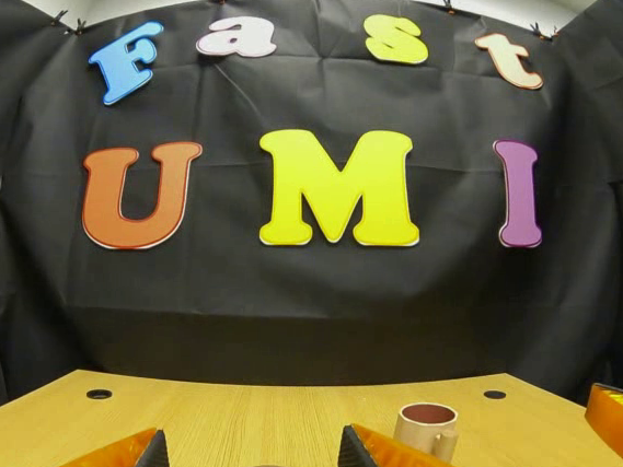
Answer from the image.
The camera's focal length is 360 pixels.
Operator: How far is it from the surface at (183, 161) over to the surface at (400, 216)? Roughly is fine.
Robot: 48 centimeters.
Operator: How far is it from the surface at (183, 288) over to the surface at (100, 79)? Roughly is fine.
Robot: 70 centimeters.
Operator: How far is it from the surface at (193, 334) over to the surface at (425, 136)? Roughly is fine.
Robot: 72 centimeters.
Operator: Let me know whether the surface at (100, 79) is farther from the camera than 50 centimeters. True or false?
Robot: True.
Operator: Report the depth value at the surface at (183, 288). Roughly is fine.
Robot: 65 centimeters.
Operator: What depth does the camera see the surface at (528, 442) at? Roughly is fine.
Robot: 36 centimeters.
